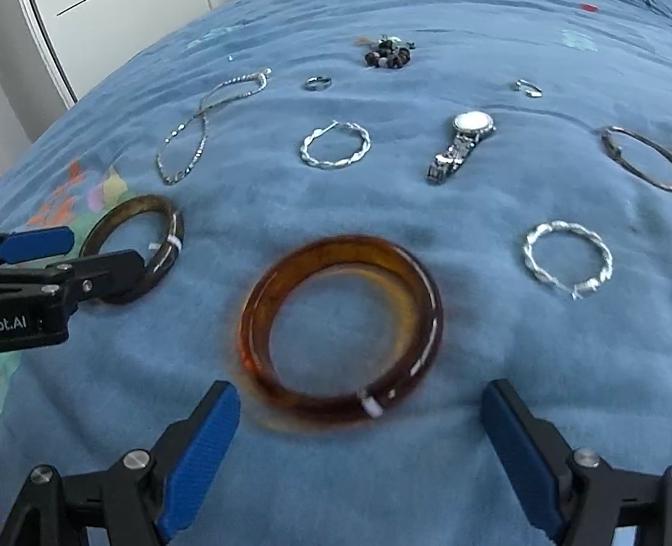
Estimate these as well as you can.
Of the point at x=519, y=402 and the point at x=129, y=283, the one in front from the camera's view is the point at x=519, y=402.
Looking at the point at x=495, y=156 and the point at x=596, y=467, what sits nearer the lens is the point at x=596, y=467.
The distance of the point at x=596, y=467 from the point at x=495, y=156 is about 0.157 metres.
